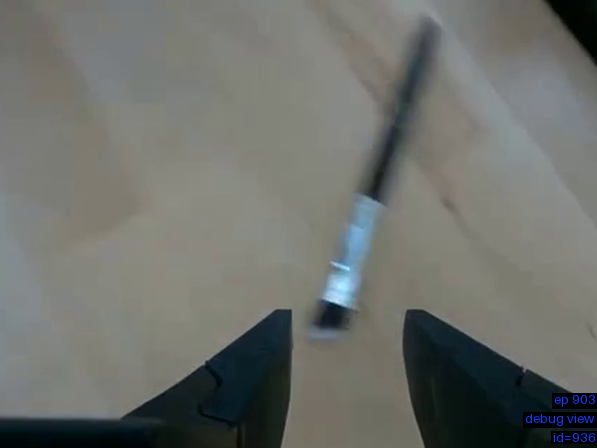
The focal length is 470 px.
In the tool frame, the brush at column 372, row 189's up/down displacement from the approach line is 1.6 centimeters up.
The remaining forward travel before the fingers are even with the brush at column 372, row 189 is 8.1 centimeters.
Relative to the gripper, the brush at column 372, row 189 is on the right.
